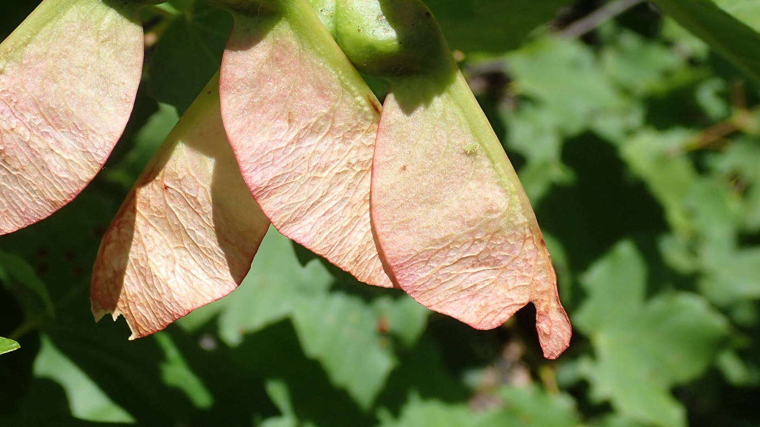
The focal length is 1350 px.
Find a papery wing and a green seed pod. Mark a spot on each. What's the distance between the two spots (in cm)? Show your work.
Papery wing: at (457, 213), depth ~ 11.4 cm
Green seed pod: at (380, 26), depth ~ 11.4 cm
Offset in the image plane ~ 1.7 cm
Depth offset = 11.4 - 11.4 = 0.0 cm
Total distance = sqrt(offset in the image plane**2 + depth offset**2) = sqrt(1.7**2 + 0.0**2) = 1.7 cm
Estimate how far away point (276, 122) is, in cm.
11.2
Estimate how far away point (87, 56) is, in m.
0.111
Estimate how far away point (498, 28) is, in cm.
18.2
